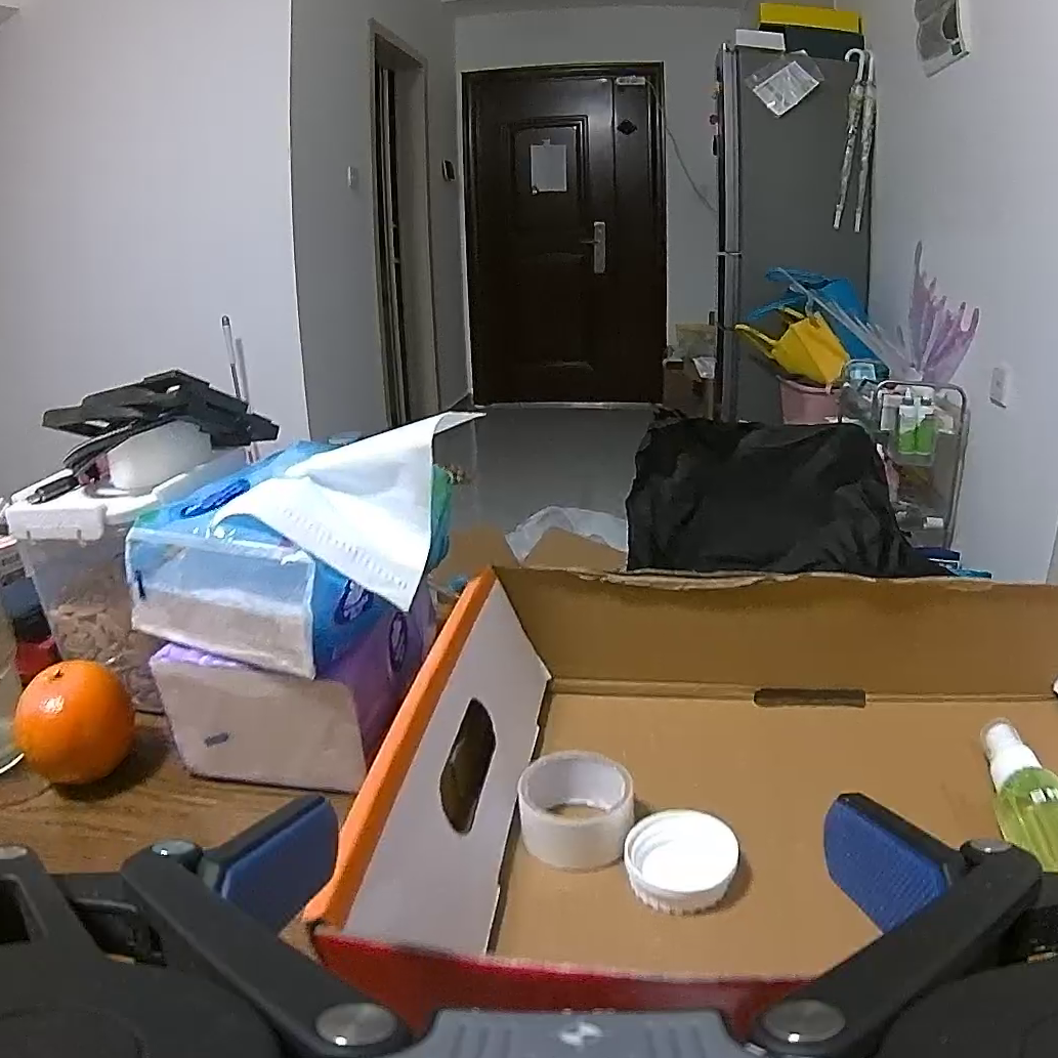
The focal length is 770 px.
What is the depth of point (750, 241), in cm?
253.9
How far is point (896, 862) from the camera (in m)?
0.11
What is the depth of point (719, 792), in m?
0.33
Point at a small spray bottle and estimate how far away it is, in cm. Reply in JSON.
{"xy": [1039, 818], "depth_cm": 25.1}
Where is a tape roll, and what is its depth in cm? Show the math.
Position in the image: (584, 837)
Edge pixels: (519, 810), (633, 810)
Size in pixels = 633 - 519 = 114 px
Actual size ≈ 4.2 cm
Distance from the camera = focal length * actual size / size in pixels = 770 * 4.2 / 114 = 28.4 cm
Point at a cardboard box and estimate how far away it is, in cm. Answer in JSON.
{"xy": [749, 699], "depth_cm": 38.5}
